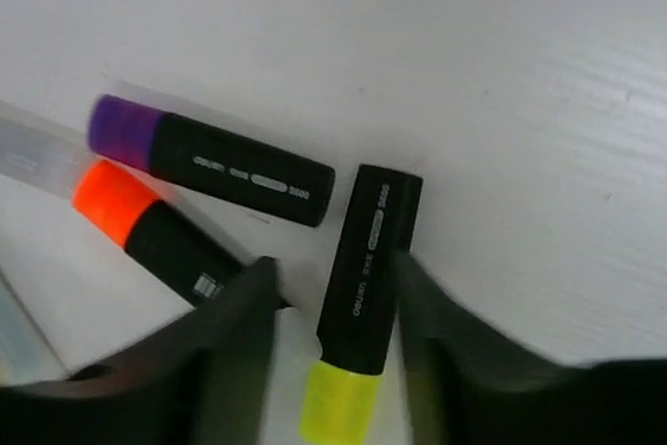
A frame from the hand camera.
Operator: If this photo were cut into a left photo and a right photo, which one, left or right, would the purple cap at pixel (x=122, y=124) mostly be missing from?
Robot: right
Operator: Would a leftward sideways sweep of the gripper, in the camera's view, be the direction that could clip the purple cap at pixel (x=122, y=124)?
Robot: yes
